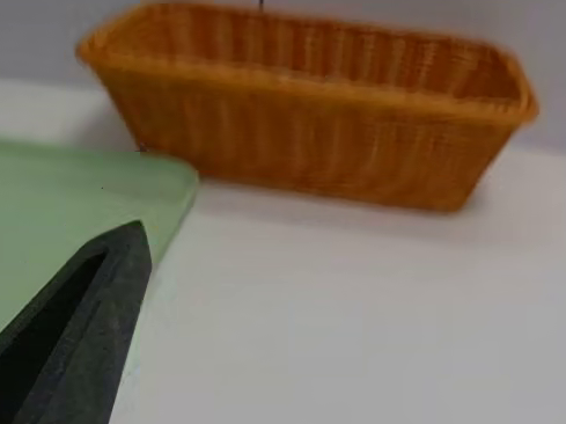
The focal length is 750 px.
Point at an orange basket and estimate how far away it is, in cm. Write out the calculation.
Location: (313, 106)
Opposite edges: (97, 75), (511, 133)
Size in the image = √((511 - 97)² + (133 - 75)²) = 418 px
Physical size ≈ 25.3 cm
Depth = focal length × physical size / size in the image = 750 × 25.3 / 418 = 45.4 cm
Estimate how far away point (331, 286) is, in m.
0.411
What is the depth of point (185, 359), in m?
0.339
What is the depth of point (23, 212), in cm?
43.4
